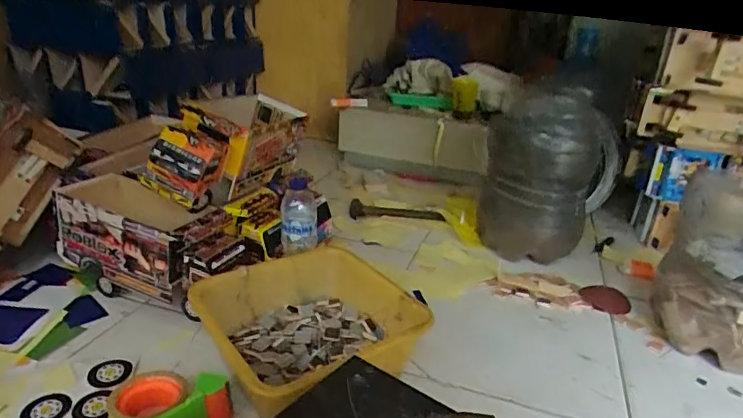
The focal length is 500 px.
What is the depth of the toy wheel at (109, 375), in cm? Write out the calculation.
Opposite edges: (86, 379), (133, 368)
Physical size ≈ 6.9 cm
Apparent size = √((133 − 86)² + (379 − 368)²) = 48 px
Depth = focal length × physical size ÷ apparent size = 500 × 6.9 ÷ 48 = 71.9 cm
